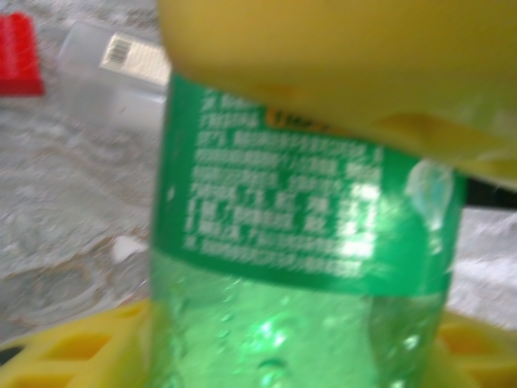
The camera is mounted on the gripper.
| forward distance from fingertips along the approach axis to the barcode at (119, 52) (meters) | 0.164 |
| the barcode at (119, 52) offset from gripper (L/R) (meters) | left by 0.100 |
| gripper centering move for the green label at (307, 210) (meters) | right by 0.007, then up by 0.046 |
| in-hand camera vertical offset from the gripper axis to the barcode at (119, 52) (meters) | up by 0.066 |
